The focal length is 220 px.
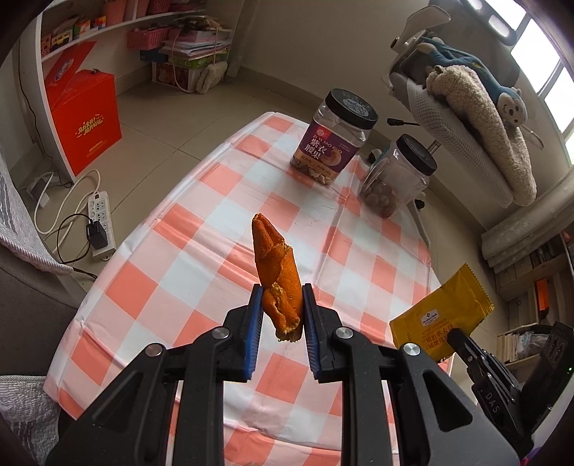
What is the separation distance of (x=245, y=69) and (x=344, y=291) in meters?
1.315

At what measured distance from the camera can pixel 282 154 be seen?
426 mm

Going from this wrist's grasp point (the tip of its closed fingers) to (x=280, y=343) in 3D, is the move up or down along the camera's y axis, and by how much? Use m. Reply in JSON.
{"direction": "down", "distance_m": 0.101}

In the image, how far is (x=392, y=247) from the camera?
403mm

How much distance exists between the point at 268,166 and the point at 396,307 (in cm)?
34.9

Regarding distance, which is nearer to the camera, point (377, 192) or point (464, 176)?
point (377, 192)

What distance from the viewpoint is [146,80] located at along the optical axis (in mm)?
863

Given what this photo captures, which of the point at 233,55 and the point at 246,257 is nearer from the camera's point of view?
the point at 246,257

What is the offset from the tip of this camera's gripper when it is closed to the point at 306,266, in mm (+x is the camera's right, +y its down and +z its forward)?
(35, 9, 194)

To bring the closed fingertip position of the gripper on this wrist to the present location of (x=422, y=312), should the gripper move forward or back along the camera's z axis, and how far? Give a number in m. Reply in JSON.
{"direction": "forward", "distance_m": 0.062}

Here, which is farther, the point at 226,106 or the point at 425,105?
the point at 226,106

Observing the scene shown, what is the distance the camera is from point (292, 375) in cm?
24.3

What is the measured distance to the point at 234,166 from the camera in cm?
37.4

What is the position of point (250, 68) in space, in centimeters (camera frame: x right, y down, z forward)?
(-18.7, -99.9, 101.8)

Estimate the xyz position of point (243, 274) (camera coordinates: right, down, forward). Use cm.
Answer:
(-5.3, 5.0, 28.9)

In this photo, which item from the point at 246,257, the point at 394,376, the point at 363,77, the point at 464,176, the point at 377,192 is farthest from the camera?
the point at 464,176

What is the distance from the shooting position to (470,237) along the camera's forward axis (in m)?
1.136

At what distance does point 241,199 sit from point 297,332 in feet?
0.910

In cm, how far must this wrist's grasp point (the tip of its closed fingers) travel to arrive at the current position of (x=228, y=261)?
17.6

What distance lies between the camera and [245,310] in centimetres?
9.3

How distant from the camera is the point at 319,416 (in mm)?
220

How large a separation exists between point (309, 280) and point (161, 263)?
0.207m

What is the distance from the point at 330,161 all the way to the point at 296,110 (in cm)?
89.3

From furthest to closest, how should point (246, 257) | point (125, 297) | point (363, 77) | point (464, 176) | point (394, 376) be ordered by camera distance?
point (464, 176), point (363, 77), point (246, 257), point (125, 297), point (394, 376)

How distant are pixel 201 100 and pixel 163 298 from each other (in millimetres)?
1013

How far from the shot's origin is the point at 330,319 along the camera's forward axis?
0.086m

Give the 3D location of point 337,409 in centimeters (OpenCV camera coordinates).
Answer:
(7.6, 23.9, 23.1)
